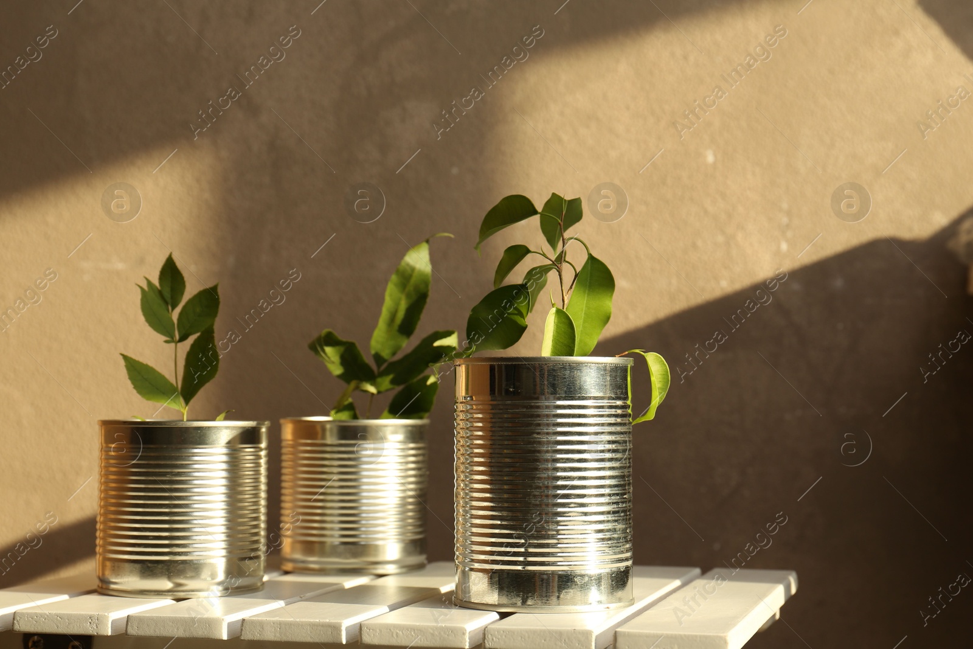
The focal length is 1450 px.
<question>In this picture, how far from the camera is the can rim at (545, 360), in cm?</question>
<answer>~66.1 cm</answer>
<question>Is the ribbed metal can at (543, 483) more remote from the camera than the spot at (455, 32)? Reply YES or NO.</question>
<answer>NO</answer>
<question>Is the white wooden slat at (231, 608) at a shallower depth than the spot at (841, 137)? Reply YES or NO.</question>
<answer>YES</answer>
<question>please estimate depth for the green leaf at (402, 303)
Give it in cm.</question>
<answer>~82.0 cm</answer>
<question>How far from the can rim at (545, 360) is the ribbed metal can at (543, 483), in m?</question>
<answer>~0.056 m</answer>
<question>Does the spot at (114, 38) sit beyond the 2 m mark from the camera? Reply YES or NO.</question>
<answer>NO</answer>
